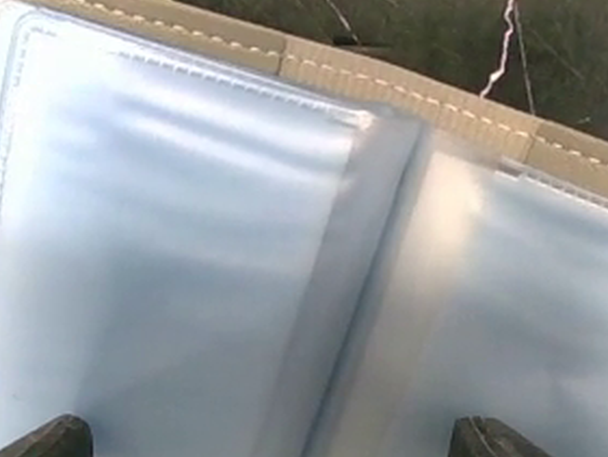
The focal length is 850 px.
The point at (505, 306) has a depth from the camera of 13.9 cm.
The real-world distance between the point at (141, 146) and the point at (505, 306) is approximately 6.4 cm.
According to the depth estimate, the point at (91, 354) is 14.9 cm from the camera.
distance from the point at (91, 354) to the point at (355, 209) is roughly 5.3 cm
